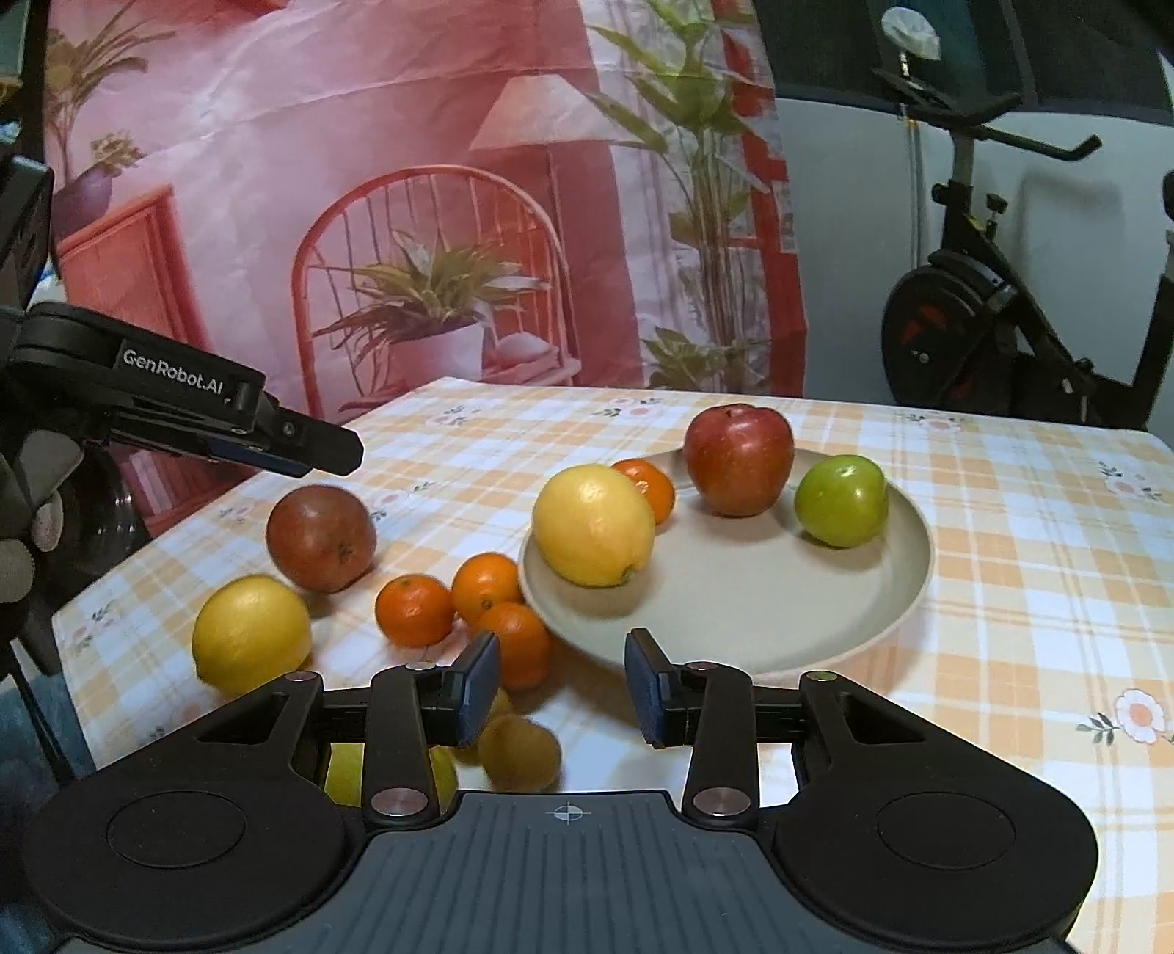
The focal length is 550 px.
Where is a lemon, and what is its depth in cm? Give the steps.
Position in the image: (593, 521)
Edges: (532, 525), (654, 525)
Apparent span = 654 - 532 = 122 px
Actual span ≈ 5.7 cm
Distance = focal length · actual span / apparent span = 550 · 5.7 / 122 = 25.7 cm
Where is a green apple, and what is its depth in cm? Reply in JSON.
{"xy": [841, 498], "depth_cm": 23.1}
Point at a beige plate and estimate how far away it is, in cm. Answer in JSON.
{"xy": [748, 594], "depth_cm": 23.7}
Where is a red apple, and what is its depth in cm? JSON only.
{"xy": [739, 448], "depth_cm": 25.8}
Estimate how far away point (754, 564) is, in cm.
25.3
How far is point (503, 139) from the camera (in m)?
0.655
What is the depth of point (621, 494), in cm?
24.2
